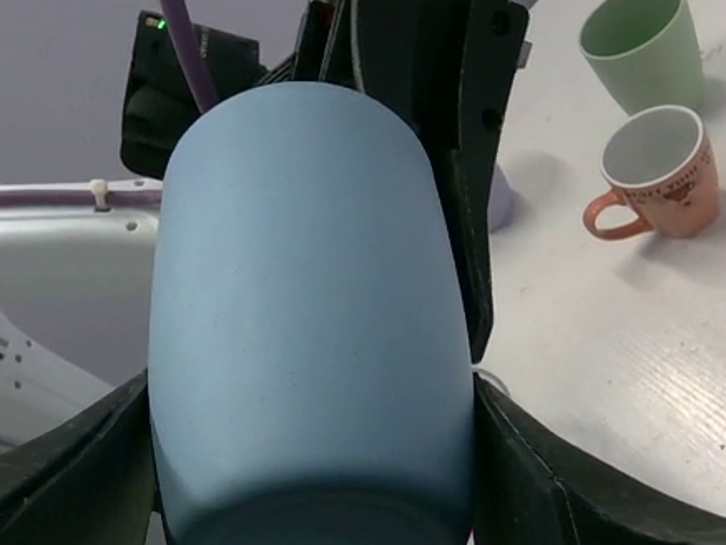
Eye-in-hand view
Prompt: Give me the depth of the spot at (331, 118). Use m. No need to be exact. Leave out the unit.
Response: 0.15

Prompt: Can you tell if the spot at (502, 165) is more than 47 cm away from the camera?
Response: Yes.

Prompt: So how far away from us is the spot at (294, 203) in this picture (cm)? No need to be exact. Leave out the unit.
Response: 13

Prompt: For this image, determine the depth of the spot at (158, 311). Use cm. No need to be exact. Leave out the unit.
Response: 13

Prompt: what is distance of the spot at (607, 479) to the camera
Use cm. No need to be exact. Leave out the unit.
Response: 9

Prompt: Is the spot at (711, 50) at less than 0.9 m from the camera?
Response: Yes.

